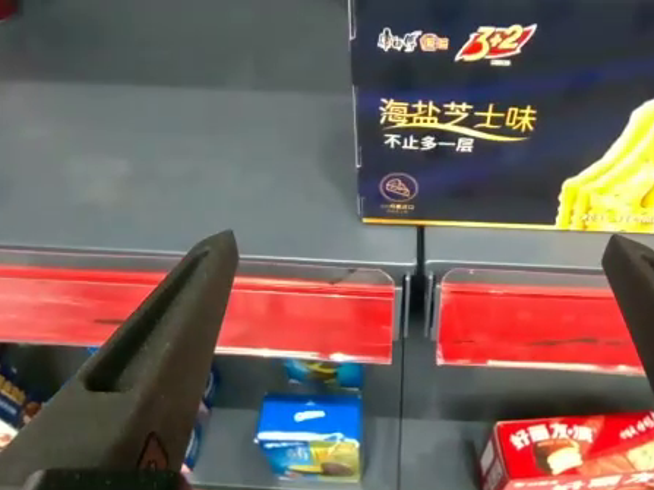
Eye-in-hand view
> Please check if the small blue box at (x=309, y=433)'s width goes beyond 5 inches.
No
